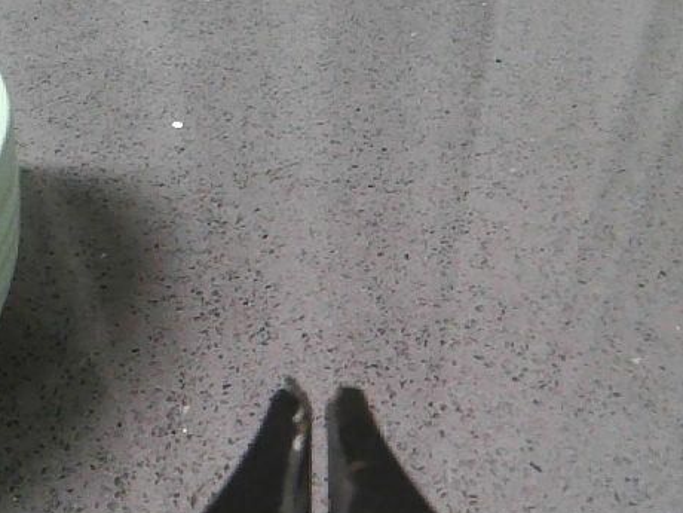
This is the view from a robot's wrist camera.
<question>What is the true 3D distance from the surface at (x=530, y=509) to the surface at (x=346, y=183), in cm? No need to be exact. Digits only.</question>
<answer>17</answer>
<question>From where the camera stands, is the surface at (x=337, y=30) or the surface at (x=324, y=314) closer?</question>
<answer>surface at (x=324, y=314)</answer>
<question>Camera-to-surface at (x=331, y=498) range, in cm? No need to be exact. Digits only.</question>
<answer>9</answer>
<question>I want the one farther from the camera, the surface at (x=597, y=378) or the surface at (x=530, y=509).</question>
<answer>surface at (x=597, y=378)</answer>
